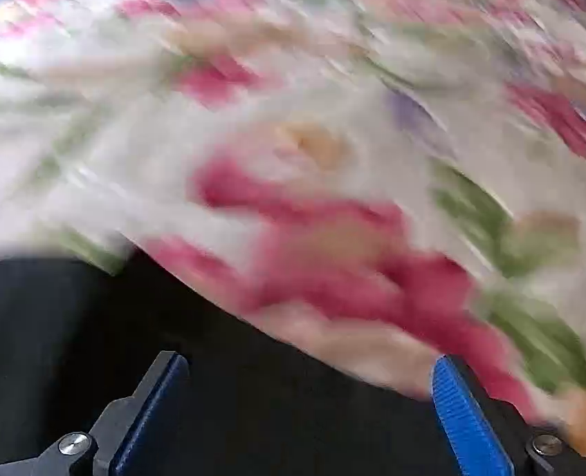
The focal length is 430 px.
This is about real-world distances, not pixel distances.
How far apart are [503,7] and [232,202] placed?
800mm

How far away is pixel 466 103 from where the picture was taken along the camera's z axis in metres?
0.482

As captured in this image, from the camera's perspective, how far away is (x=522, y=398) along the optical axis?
0.846 ft

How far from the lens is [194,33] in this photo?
1.766 ft

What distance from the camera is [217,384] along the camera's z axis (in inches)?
9.14

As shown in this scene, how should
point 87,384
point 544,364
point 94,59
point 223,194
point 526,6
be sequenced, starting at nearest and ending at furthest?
1. point 87,384
2. point 544,364
3. point 223,194
4. point 94,59
5. point 526,6

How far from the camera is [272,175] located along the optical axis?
0.370 meters

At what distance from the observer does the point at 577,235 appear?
364 mm

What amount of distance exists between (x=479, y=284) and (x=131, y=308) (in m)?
0.248

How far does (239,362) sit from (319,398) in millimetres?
49

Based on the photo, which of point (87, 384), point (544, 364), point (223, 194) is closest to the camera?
point (87, 384)

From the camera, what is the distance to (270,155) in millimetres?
387

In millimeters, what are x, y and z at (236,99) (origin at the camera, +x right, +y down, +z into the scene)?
(-58, -142, 441)

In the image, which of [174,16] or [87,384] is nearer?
[87,384]

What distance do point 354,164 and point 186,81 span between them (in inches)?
8.35

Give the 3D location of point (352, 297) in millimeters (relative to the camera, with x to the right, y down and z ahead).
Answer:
(40, 40, 299)

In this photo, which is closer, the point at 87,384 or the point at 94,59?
the point at 87,384

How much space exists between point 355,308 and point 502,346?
0.363ft

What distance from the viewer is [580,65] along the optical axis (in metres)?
0.623

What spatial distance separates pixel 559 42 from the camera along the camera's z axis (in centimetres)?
68.5

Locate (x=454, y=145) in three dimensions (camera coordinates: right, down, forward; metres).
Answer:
(0.162, -0.095, 0.425)

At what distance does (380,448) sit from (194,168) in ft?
0.862

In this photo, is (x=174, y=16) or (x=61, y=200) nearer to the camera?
(x=61, y=200)
